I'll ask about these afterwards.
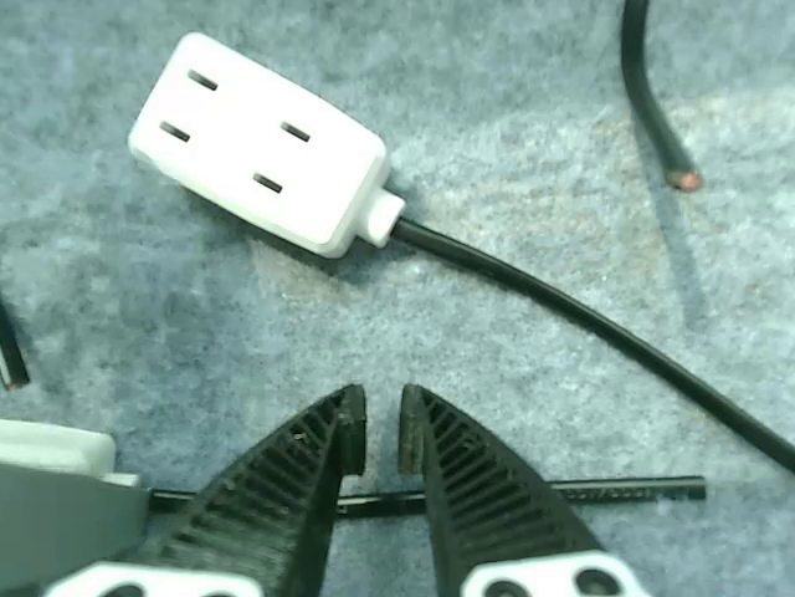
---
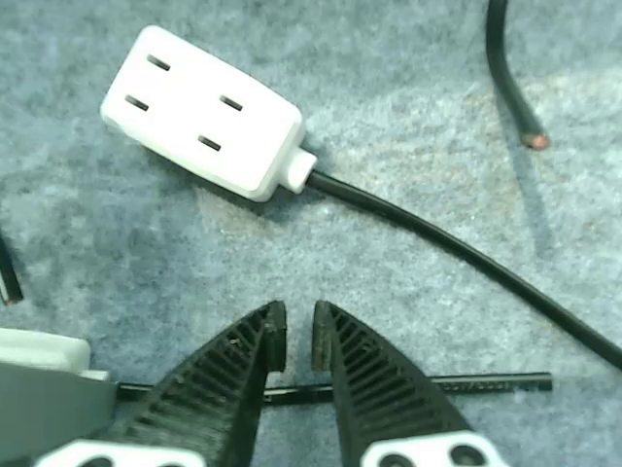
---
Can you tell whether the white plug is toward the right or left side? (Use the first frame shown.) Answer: Left.
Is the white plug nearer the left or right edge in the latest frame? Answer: Left.
